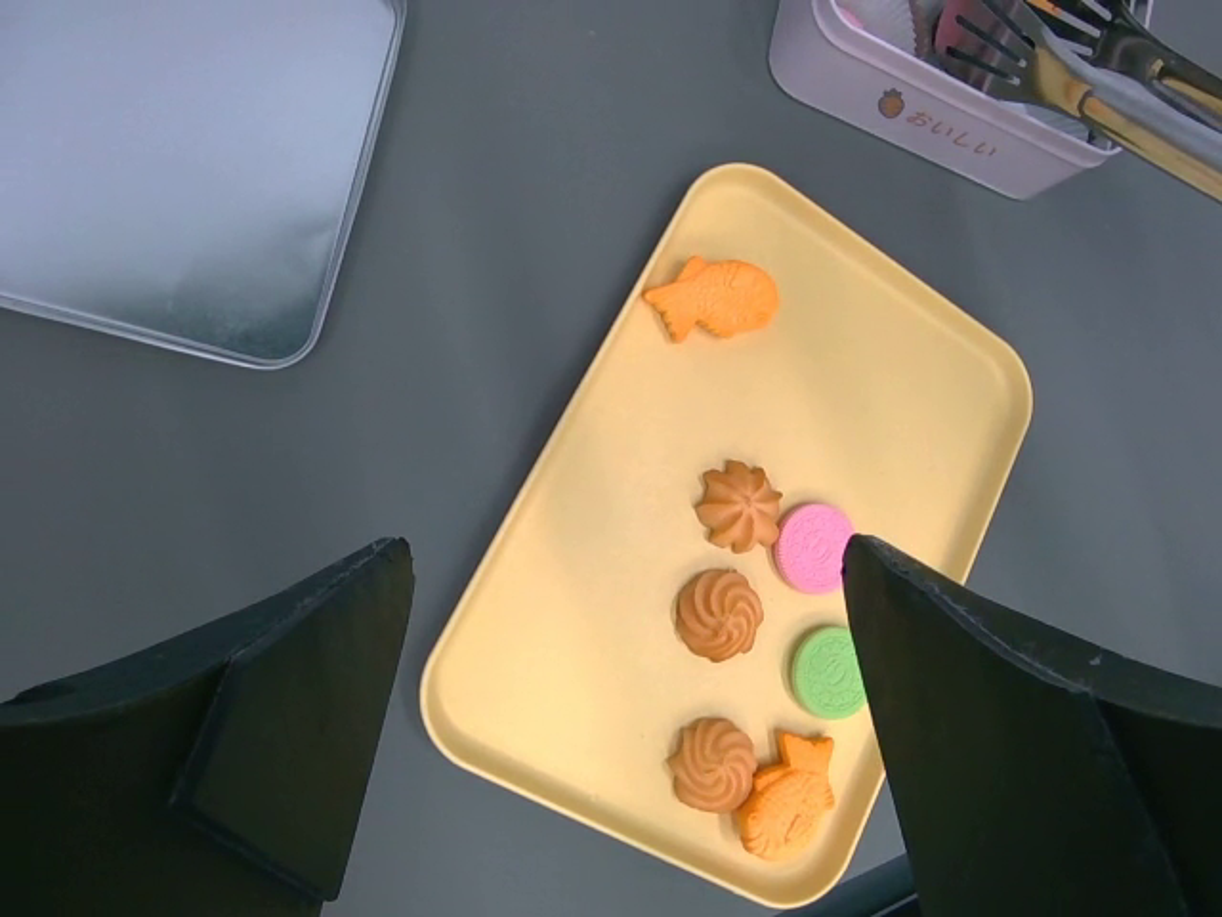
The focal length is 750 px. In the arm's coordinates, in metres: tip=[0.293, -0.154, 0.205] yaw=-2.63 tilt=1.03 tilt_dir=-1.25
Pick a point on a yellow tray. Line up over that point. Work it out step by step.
Yellow tray: at (875, 402)
Spot straight below the gripper: (508, 557)
Error right in the image ≈ 0.187 m
Error up in the image ≈ 0.077 m
Image right, in the arm's axes = (cos(yaw), sin(yaw)) = (cos(-2.63), sin(-2.63)) = (-0.872, -0.490)
Image up, in the arm's axes = (-sin(yaw), cos(yaw)) = (0.490, -0.872)
Move = error right × image right + error up × image up = 0.187 × (-0.872, -0.490) + 0.077 × (0.490, -0.872) = (-0.125, -0.159) m
Goal = tip + move = (0.293, -0.154) + (-0.125, -0.159) = (0.168, -0.313) m
Distance to move = √((-0.125)² + (-0.159)²) = 0.202 m
Already lined up (within 0.02 m)? 0.202 ≥ 0.02, so no
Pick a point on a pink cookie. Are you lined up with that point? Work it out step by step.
Pink cookie: at (816, 533)
Spot straight below the gripper: (508, 557)
Error right in the image ≈ 0.148 m
Error up in the image ≈ 0.010 m
Image right, in the arm's axes = (cos(yaw), sin(yaw)) = (cos(-2.63), sin(-2.63)) = (-0.872, -0.490)
Image up, in the arm's axes = (-sin(yaw), cos(yaw)) = (0.490, -0.872)
Move = error right × image right + error up × image up = 0.148 × (-0.872, -0.490) + 0.010 × (0.490, -0.872) = (-0.124, -0.081) m
Goal = tip + move = (0.293, -0.154) + (-0.124, -0.081) = (0.169, -0.235) m
Distance to move = √((-0.124)² + (-0.081)²) = 0.148 m
Lined up (within 0.02 m)? 0.148 ≥ 0.02, so no
